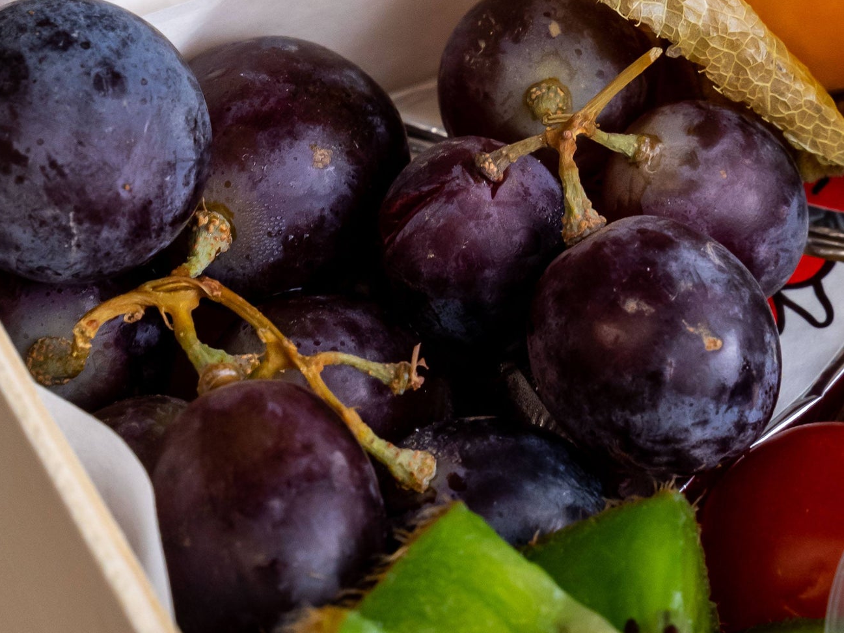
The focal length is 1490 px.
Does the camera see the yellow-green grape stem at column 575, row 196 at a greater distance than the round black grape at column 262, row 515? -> Yes.
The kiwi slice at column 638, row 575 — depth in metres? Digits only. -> 0.124
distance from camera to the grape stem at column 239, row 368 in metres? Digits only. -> 0.136
